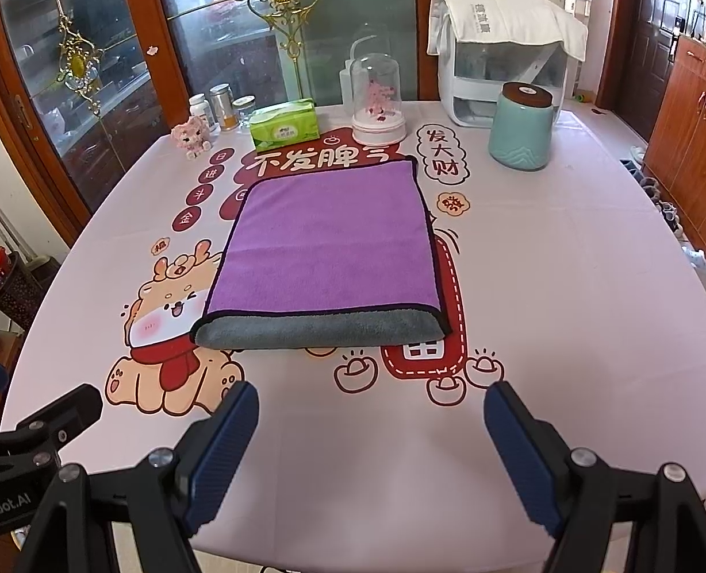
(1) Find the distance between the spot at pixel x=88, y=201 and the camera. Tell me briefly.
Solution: Looks like 43.7 in.
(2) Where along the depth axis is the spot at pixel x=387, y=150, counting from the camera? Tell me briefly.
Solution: Maybe 24.1 in.
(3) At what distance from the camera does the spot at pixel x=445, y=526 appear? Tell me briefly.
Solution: Maybe 9.8 in.
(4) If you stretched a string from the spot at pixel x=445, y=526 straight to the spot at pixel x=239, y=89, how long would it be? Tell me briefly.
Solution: About 38.4 in.
